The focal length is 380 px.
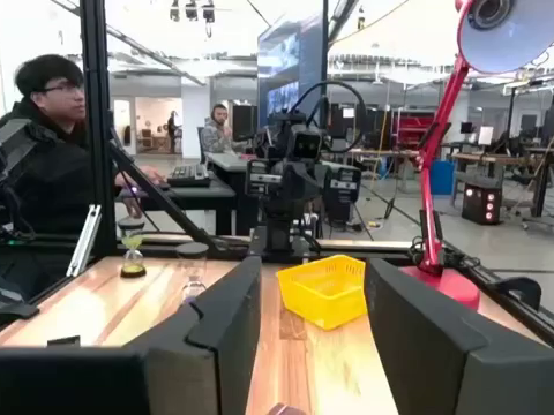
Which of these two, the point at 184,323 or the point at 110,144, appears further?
the point at 110,144

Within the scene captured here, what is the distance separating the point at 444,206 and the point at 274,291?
5385mm

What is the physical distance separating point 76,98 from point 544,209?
558.3cm

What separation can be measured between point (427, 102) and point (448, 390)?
554.0 cm

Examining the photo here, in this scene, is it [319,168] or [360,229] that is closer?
[319,168]

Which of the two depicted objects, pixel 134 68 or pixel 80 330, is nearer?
pixel 80 330

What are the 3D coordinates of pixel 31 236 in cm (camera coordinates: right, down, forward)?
(-53.2, 6.4, 81.2)

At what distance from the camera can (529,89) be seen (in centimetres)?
501.6

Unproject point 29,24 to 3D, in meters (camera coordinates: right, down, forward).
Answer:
(-2.504, -1.851, 3.785)

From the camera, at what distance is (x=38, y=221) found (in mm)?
1005

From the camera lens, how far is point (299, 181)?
555 mm

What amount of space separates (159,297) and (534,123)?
580.7 cm

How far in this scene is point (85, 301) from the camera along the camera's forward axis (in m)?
0.581

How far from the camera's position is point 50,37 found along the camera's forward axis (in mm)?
3905

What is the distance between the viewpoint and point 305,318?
0.549 m

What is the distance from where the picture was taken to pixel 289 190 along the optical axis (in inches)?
22.61

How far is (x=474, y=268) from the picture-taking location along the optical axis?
0.709 metres
